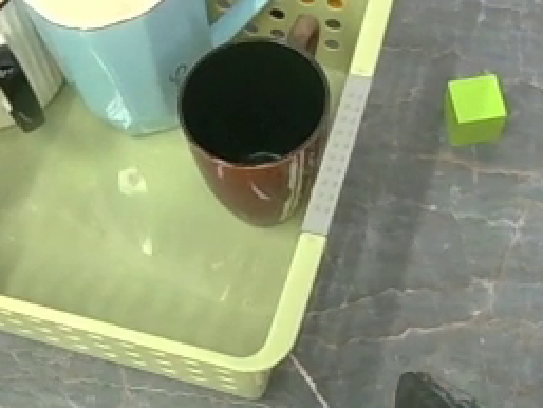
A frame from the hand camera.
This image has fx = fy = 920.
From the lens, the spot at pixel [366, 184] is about 0.487m away.
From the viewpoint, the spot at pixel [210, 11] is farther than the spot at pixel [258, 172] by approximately 0.088m.
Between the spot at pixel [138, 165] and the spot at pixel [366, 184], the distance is 0.121m.
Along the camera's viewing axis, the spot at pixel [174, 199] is 0.482m out.
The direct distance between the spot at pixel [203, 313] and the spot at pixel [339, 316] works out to 0.067m.
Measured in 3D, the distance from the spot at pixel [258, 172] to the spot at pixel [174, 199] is 0.098m.
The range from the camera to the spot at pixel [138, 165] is 0.492m.
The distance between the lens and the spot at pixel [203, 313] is 0.453m.
